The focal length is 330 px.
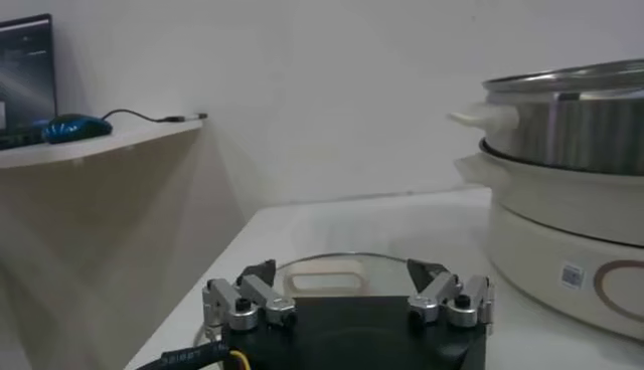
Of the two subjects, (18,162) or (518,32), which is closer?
(18,162)

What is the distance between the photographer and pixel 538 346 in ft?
0.919

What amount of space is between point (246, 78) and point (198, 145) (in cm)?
17.8

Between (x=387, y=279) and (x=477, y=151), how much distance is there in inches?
15.06

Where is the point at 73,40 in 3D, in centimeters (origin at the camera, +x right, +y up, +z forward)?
(-52.3, 30.7, 68.1)

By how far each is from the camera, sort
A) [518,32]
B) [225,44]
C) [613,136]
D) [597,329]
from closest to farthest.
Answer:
[613,136], [597,329], [518,32], [225,44]

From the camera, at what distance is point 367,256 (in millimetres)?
459

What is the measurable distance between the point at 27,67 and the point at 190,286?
0.578m

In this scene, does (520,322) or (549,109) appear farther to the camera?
(520,322)

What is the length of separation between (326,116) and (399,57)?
17.7cm

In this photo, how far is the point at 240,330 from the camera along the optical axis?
153 mm

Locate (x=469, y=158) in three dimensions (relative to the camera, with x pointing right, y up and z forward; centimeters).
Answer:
(17.1, 3.5, 39.0)

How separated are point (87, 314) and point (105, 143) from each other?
2.261 feet

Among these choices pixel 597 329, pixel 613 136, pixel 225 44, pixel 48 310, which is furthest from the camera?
pixel 48 310

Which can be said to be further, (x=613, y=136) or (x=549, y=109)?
(x=549, y=109)

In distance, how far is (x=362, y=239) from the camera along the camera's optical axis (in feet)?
1.698

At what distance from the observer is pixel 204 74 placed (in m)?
0.671

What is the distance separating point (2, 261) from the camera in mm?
860

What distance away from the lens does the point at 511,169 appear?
318 mm

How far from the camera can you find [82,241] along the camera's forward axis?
0.815 meters

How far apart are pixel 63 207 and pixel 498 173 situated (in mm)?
931

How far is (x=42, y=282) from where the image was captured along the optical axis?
86.5 centimetres

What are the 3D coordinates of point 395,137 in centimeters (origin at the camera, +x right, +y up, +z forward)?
(14.2, 10.2, 66.3)
